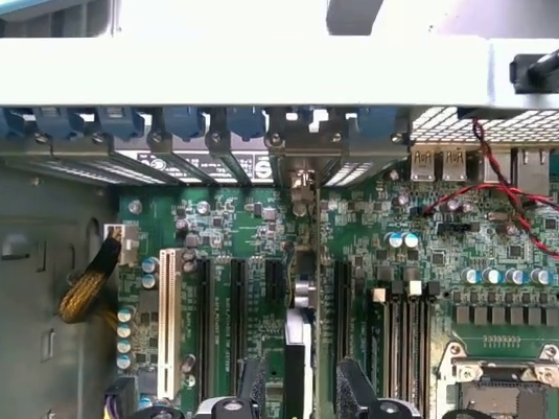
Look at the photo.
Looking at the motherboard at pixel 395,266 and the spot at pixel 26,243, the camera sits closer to the spot at pixel 26,243.
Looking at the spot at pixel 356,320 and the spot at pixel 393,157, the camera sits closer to the spot at pixel 393,157.
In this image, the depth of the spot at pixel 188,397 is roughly 245mm.
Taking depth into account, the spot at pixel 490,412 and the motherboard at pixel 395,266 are 102mm apart.
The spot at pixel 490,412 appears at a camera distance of 242mm.
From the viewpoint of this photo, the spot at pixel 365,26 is 261mm away.
